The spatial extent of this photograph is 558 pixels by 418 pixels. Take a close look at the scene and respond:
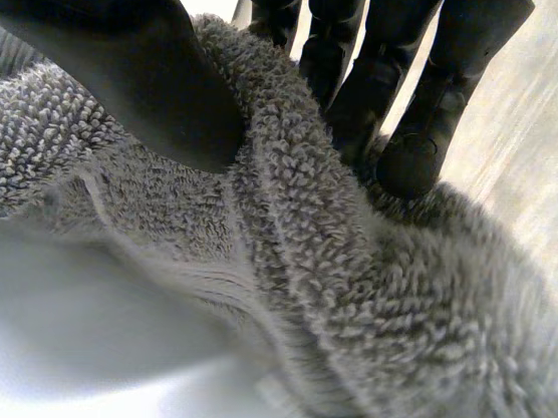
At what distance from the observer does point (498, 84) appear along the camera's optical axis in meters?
0.477

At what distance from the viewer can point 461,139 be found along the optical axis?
51.0 cm

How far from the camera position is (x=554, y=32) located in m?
0.436

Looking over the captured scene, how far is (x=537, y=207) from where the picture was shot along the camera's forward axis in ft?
1.498

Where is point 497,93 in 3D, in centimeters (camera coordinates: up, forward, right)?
(14.2, 47.9, 26.9)

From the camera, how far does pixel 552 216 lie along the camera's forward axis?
447 millimetres

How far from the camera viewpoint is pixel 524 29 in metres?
0.456

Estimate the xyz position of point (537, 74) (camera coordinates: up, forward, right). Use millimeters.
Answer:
(156, 449, 301)

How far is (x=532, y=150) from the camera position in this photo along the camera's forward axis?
0.457 m

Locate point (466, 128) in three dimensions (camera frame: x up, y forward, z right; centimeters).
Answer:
(10.4, 50.5, 24.2)

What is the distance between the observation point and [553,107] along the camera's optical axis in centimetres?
44.1

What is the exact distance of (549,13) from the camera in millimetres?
438
